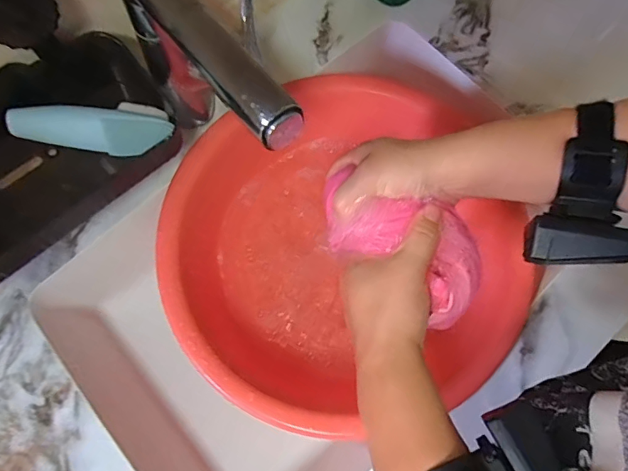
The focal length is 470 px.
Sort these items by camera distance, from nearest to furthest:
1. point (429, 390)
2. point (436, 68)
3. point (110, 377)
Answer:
point (429, 390) < point (110, 377) < point (436, 68)

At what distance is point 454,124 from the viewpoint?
0.518 metres

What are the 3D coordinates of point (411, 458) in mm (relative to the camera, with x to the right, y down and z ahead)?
(53, 122, 255)

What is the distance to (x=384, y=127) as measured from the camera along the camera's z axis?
1.774 ft

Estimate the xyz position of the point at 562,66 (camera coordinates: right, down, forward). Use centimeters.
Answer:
(33.0, -22.4, 61.8)

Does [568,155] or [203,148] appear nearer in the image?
[568,155]

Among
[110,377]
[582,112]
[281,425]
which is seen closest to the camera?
[582,112]

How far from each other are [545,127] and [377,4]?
0.324 meters

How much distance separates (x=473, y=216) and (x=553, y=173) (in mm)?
144

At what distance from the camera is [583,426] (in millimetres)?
276

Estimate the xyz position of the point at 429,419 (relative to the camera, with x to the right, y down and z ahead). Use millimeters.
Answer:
(66, 106, 267)

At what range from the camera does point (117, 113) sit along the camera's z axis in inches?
15.56

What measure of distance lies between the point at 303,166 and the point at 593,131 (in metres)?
0.327

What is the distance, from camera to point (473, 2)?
1.820 feet

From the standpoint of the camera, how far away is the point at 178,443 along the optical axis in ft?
1.593

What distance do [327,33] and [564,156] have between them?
0.326 meters

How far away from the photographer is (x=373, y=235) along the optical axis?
0.348 metres

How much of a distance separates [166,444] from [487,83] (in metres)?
0.513

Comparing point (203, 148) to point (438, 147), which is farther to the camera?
point (203, 148)

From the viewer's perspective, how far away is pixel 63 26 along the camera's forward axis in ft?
1.225

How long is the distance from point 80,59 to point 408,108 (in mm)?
333

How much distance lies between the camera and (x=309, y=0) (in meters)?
0.549

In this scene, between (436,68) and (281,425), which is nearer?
(281,425)
